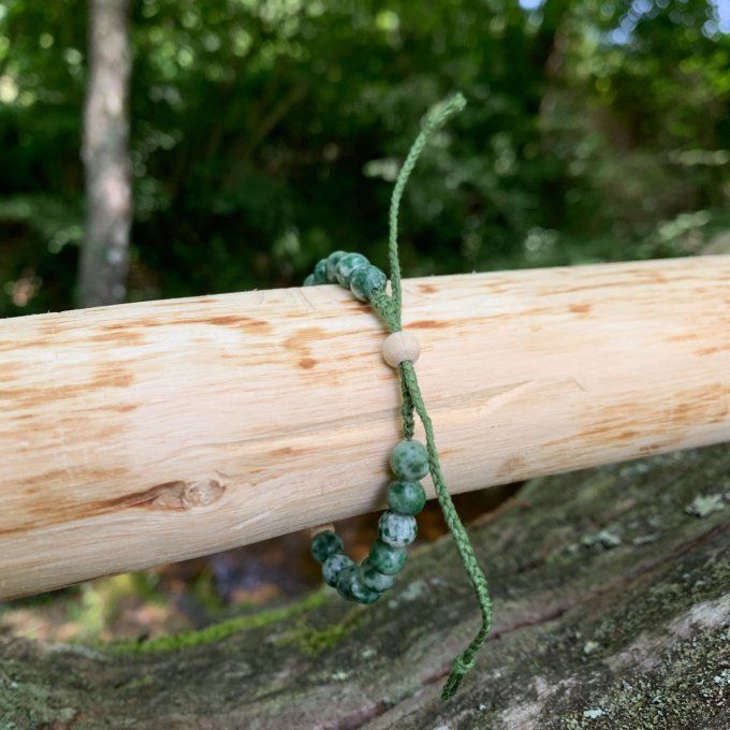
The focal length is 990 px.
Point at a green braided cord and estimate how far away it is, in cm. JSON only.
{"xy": [414, 398], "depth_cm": 18.9}
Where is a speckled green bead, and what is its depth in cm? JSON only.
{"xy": [409, 461], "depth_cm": 19.0}
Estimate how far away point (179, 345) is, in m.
0.186
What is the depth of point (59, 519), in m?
0.176
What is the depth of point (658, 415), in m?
0.217
